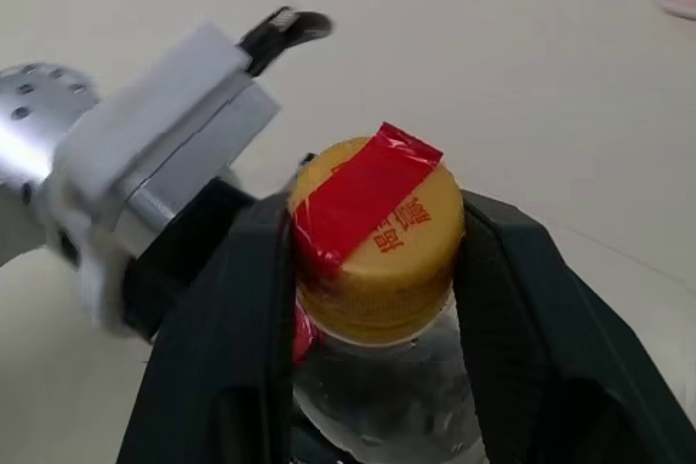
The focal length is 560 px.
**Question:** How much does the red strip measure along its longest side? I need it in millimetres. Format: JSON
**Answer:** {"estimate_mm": 25}

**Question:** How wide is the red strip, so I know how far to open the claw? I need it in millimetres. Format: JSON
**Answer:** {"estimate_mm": 11}

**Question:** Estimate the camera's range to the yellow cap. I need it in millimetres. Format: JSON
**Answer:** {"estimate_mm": 87}

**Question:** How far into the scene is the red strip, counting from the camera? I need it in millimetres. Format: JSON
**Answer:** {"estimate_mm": 86}

